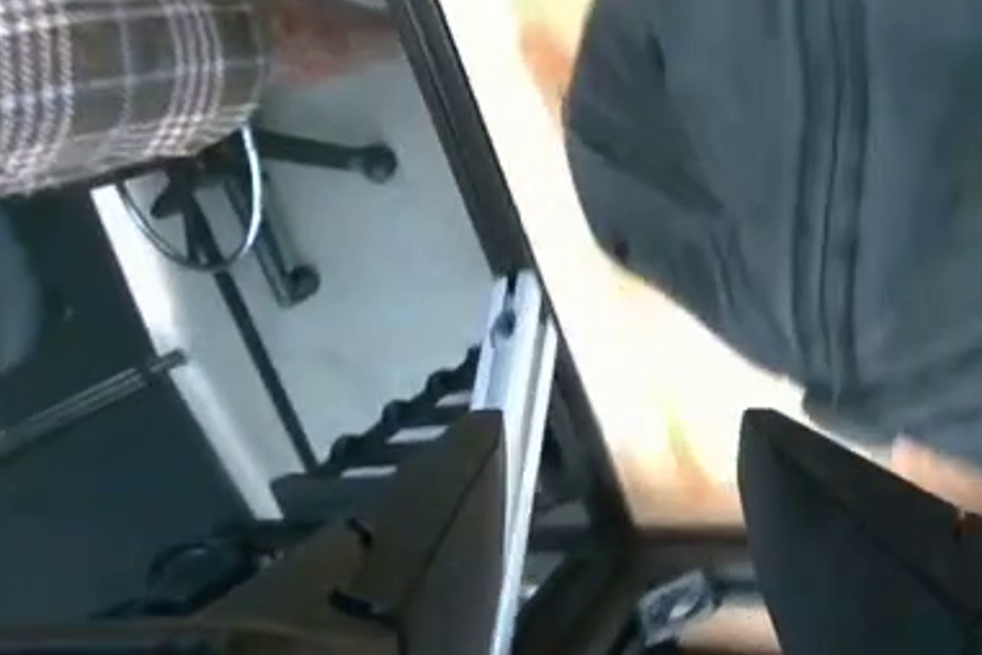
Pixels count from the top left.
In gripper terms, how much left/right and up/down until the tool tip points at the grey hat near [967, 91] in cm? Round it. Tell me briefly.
You'd go 5cm right and 4cm up.
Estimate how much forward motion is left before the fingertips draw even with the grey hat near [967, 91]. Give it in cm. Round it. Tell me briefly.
Roughly 3cm.
